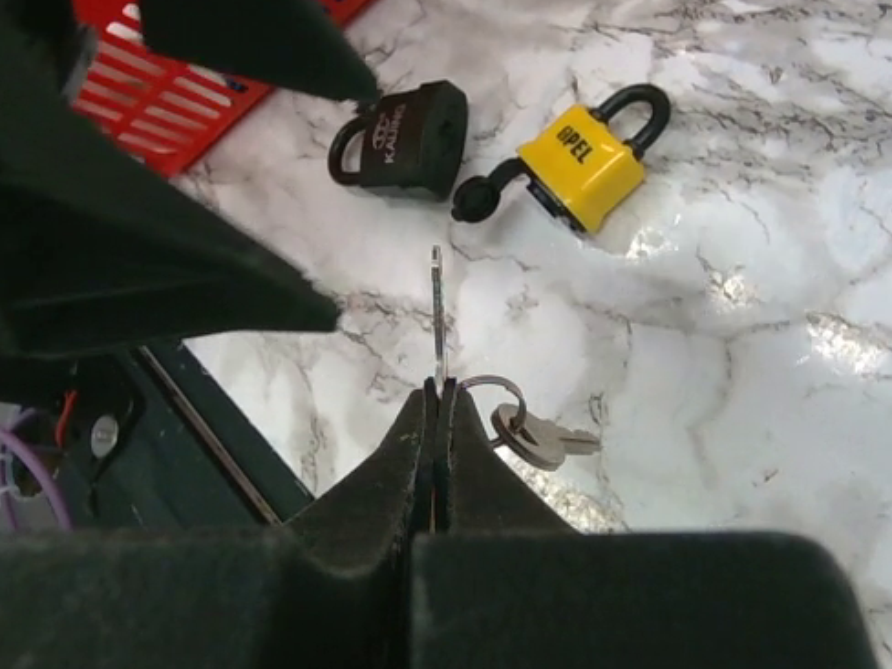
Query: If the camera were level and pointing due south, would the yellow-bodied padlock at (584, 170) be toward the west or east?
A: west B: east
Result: A
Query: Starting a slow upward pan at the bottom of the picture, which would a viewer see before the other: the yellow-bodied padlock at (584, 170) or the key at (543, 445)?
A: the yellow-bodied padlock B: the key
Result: B
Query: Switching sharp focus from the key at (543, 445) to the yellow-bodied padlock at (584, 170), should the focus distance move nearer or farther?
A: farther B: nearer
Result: A
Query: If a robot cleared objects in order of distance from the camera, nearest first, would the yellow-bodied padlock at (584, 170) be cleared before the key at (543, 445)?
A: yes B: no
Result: B
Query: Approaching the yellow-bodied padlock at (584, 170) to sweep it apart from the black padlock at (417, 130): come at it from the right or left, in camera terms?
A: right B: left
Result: B
